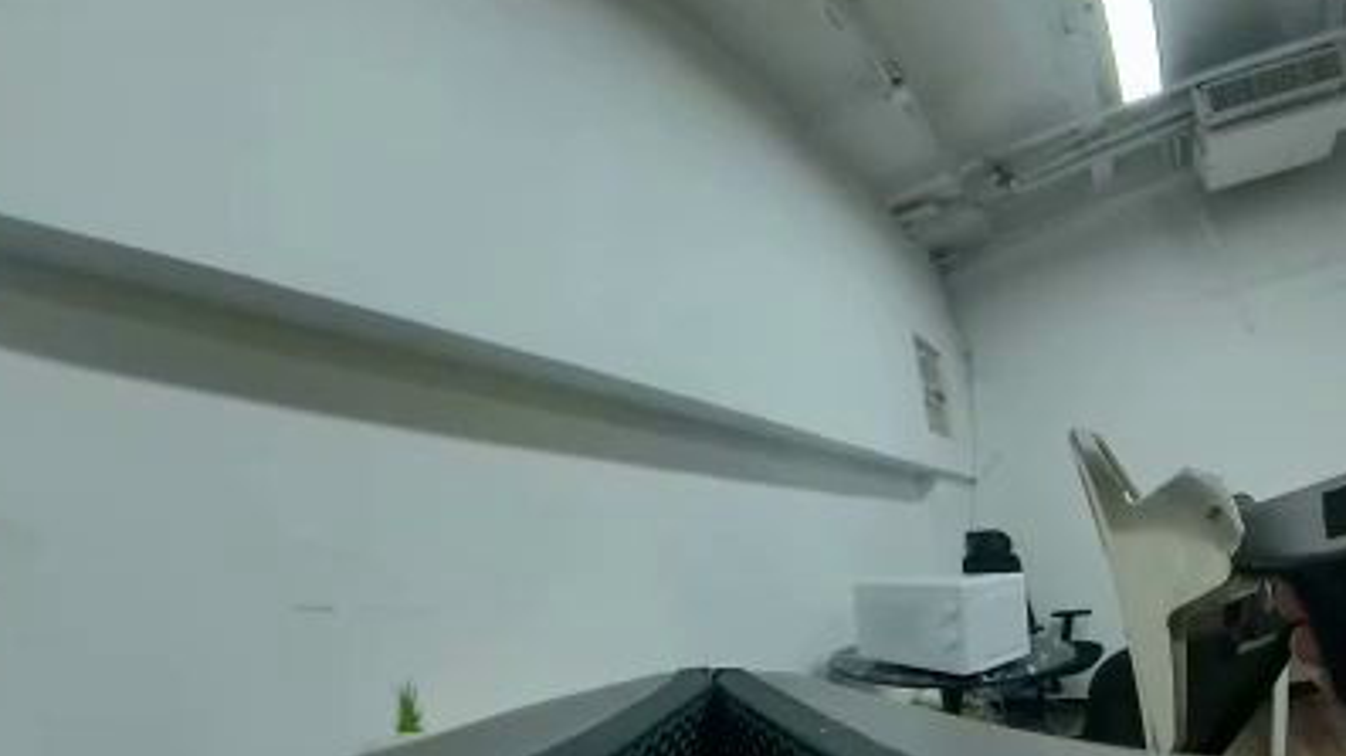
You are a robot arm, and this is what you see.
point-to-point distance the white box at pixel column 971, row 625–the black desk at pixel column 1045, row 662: 12.3 in
